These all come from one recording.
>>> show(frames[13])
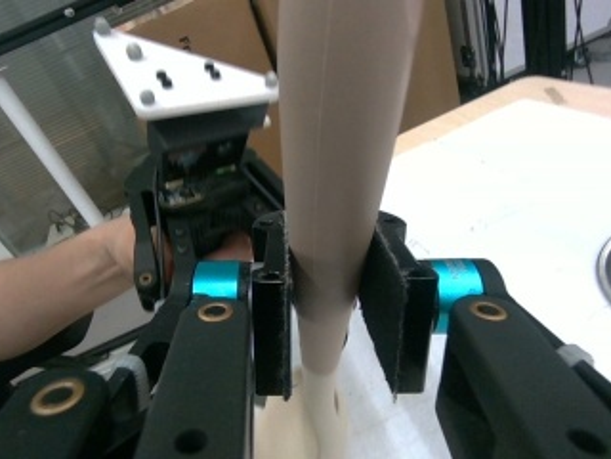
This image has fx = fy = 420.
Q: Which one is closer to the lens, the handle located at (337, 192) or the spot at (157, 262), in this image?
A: the handle located at (337, 192)
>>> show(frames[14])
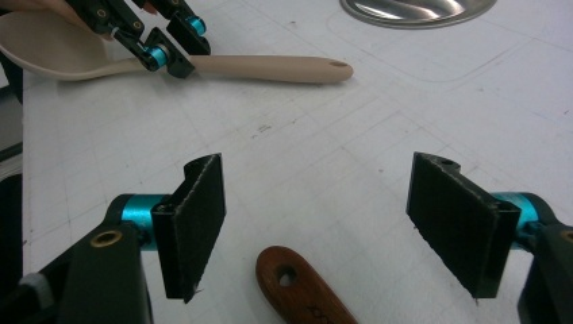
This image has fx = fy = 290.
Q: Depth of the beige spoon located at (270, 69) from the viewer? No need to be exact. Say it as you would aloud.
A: twenty-two centimetres
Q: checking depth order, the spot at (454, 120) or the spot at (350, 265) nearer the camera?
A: the spot at (350, 265)
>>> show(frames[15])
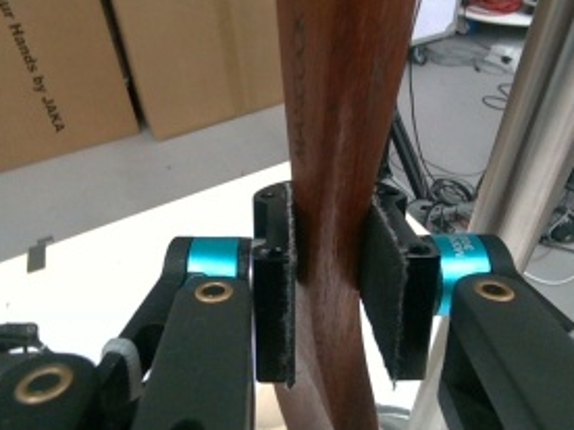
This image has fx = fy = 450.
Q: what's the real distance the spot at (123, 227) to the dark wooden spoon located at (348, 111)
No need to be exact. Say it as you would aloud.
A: fifty-six centimetres
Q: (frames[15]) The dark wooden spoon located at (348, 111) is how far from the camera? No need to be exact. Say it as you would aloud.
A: eight centimetres
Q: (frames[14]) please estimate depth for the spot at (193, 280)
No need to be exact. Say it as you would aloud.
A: seven centimetres
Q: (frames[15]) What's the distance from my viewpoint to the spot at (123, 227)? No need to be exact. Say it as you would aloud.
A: fifty-nine centimetres
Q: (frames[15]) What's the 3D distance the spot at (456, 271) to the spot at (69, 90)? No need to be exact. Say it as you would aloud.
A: one hundred eighty-eight centimetres
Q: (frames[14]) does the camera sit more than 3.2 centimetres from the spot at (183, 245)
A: yes
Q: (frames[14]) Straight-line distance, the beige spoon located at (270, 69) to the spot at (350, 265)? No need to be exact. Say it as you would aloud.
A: fifteen centimetres
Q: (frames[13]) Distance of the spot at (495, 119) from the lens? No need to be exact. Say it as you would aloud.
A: fifty-five centimetres
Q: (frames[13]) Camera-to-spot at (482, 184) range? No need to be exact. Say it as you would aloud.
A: forty-four centimetres
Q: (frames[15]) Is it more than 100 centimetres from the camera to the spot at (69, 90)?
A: yes
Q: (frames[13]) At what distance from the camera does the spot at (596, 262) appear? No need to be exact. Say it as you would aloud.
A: thirty-one centimetres
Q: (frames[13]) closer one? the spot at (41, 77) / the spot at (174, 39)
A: the spot at (174, 39)
